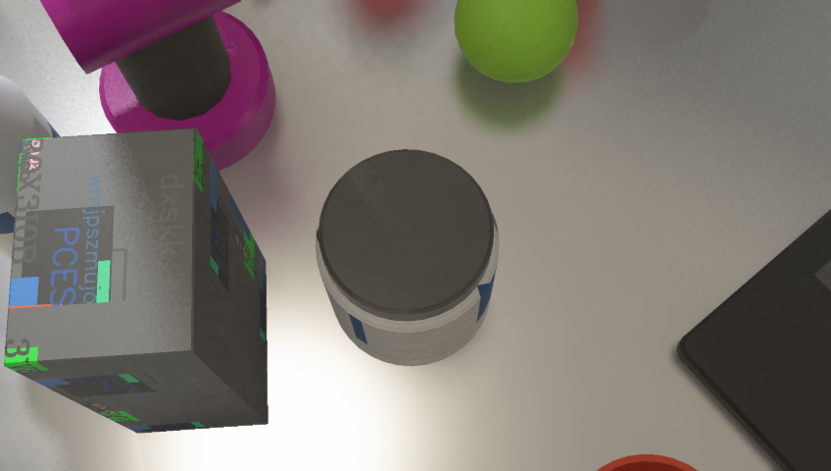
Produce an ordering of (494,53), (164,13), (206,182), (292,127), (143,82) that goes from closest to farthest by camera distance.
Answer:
(206,182) → (164,13) → (143,82) → (494,53) → (292,127)

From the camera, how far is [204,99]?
52.4 centimetres

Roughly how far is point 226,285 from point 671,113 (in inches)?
11.23

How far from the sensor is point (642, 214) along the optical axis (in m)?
0.549

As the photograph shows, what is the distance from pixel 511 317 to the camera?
0.530 meters

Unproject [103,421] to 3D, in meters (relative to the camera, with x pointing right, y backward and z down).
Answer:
(-0.163, -0.516, 0.097)

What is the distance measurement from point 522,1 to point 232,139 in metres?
0.172

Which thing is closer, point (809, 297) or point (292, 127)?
point (809, 297)

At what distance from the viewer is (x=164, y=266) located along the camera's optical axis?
365 millimetres

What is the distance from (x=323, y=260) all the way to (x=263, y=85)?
14.5 centimetres

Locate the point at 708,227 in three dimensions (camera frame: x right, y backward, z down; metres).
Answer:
(0.162, -0.545, -0.005)

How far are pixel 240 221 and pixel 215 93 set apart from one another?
93 millimetres

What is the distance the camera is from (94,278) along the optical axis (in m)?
0.364

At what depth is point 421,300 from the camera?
43.2 centimetres

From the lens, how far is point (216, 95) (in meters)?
0.530

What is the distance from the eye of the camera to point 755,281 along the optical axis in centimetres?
52.2

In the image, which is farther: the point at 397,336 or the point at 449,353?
the point at 449,353
